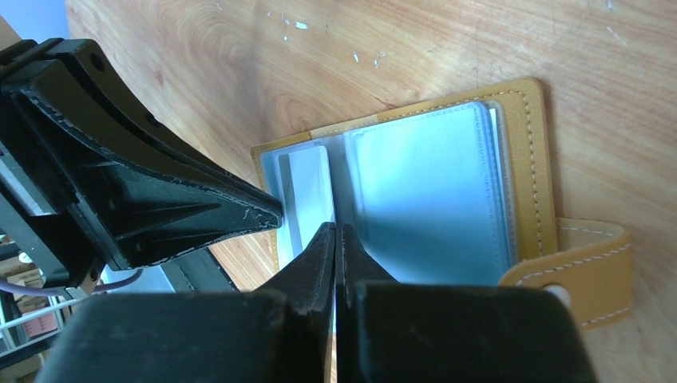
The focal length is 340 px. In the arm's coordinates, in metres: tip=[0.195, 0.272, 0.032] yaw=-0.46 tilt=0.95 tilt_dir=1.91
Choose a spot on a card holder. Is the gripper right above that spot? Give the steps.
Card holder: at (565, 263)
Spot straight below the gripper: (355, 218)
Gap right in the image ~ 0.090 m
Gap up in the image ~ 0.017 m (measured in the arm's xy plane; from this camera angle, the point appears below the landing spot)
Image right, in the arm's axes = (cos(yaw), sin(yaw)) = (cos(-0.46), sin(-0.46)) = (0.896, -0.444)
Image up, in the arm's axes = (-sin(yaw), cos(yaw)) = (0.444, 0.896)
Move = gap right * image right + gap up * image up = 0.090 * (0.896, -0.444) + 0.017 * (0.444, 0.896) = (0.088, -0.025) m
New position = tip + move = (0.195, 0.272) + (0.088, -0.025) = (0.283, 0.247) m
Distance to move = sqrt(0.088**2 + (-0.025)**2) = 0.091 m
Lined up (within 0.02 m)? 0.091 >= 0.02, so no
